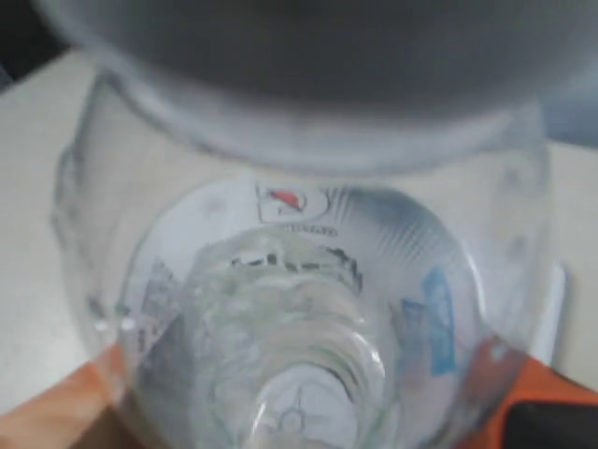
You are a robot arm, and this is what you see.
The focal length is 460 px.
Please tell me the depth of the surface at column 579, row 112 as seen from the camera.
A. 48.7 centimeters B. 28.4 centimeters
A.

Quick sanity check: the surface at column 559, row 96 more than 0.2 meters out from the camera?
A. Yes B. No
A.

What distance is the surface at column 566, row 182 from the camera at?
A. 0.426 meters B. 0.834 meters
A.

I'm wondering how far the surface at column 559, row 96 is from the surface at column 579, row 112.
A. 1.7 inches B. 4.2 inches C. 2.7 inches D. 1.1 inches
D.

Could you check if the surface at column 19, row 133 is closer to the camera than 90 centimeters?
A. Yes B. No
A.

